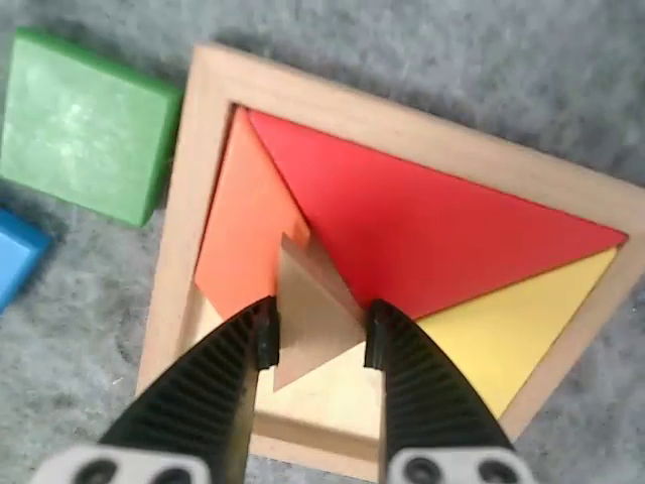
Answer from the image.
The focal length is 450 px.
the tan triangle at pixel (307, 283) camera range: 11 centimetres
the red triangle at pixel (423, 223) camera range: 11 centimetres
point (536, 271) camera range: 12 centimetres
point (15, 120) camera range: 10 centimetres
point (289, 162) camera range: 11 centimetres
